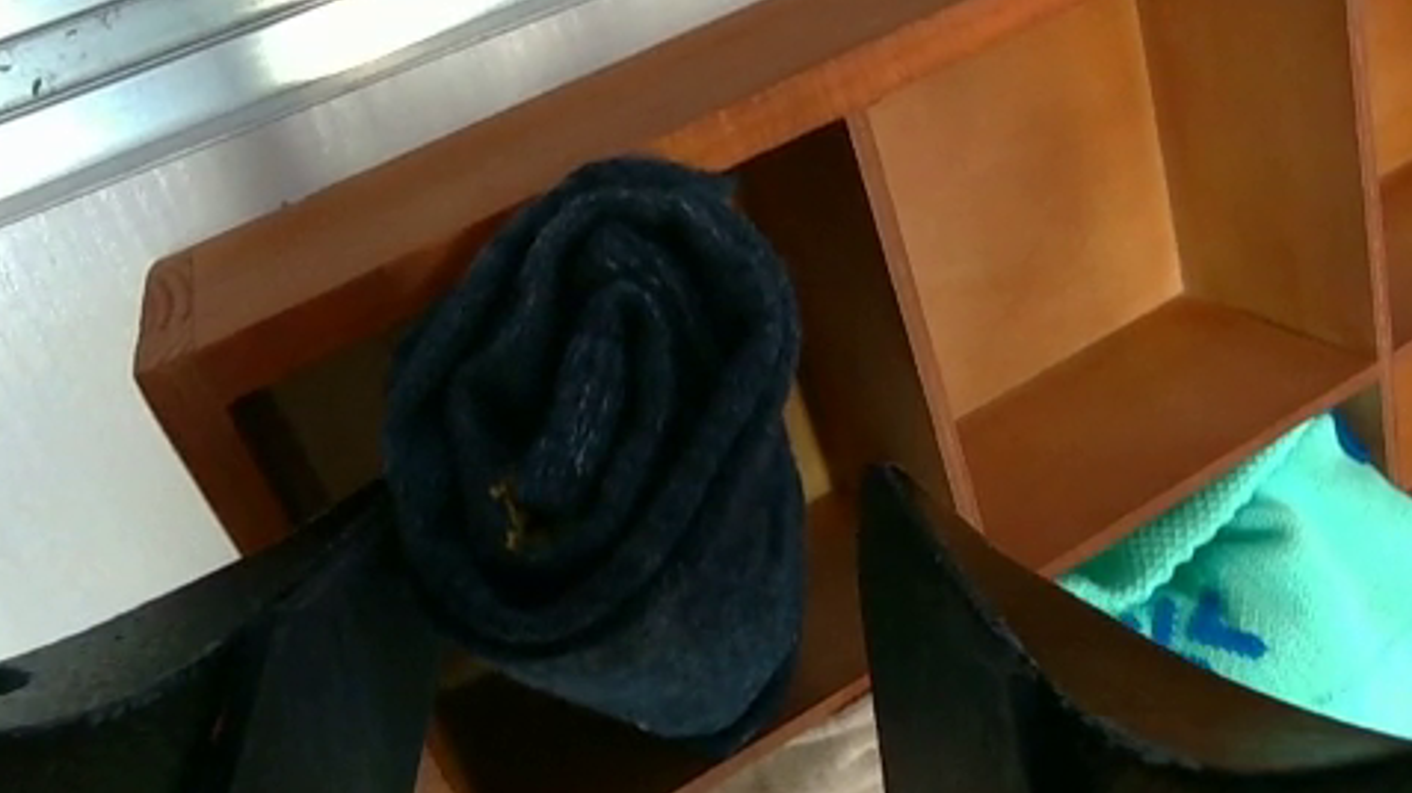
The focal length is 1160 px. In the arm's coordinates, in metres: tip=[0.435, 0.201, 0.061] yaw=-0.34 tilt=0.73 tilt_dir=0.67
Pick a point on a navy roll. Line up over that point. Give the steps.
Navy roll: at (593, 477)
Spot straight below the gripper: (657, 482)
Error right in the image ≈ -0.016 m
Error up in the image ≈ 0.011 m
Image right, in the arm's axes = (cos(yaw), sin(yaw)) = (cos(-0.34), sin(-0.34)) = (0.943, -0.333)
Image up, in the arm's axes = (-sin(yaw), cos(yaw)) = (0.333, 0.943)
Move = error right * image right + error up * image up = -0.016 * (0.943, -0.333) + 0.011 * (0.333, 0.943) = (-0.011, 0.016) m
New position = tip + move = (0.435, 0.201) + (-0.011, 0.016) = (0.424, 0.217) m
Length of the move = sqrt((-0.011)^2 + 0.016^2) = 0.019 m
Lined up before the move (within 0.02 m)? 0.019 < 0.02, so yes
